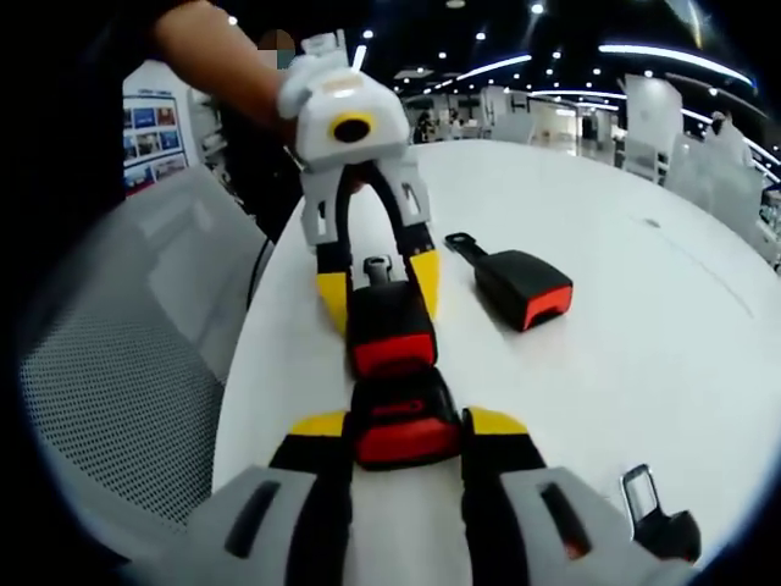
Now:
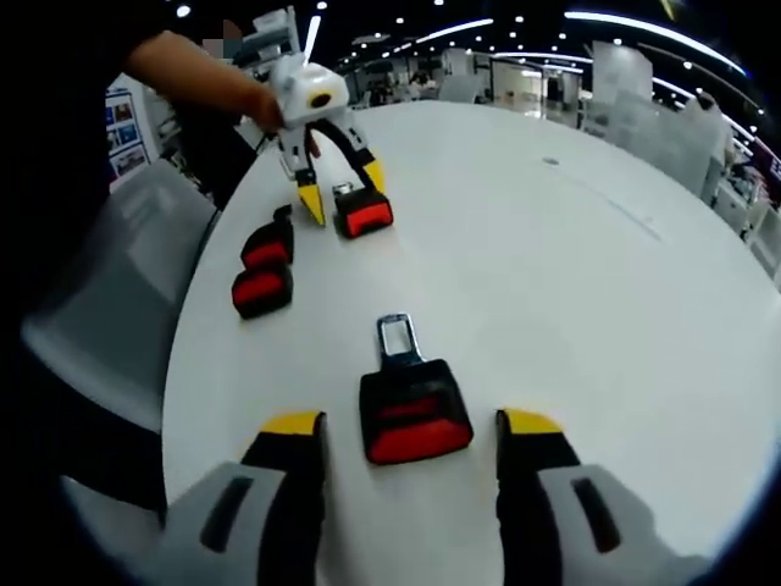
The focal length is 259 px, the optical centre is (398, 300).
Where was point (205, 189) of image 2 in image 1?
[249, 211]
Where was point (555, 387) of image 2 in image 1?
out of view
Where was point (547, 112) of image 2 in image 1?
[582, 152]
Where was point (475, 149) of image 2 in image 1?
[577, 202]
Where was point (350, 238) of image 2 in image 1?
[516, 329]
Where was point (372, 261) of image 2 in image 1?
[565, 374]
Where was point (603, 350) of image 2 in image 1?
out of view
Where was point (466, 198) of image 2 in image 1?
[615, 274]
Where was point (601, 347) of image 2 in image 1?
out of view
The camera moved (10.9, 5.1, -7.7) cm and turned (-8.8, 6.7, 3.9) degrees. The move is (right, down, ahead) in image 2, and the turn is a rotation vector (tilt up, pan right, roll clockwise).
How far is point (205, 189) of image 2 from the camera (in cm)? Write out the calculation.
In image 1: (249, 211)
Lens distortion: too large to triangulate
Depth by eye ≈ 99.6 cm
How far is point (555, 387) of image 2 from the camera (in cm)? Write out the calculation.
In image 1: out of view, so can't triangulate
Depth by eye ≈ 12.5 cm
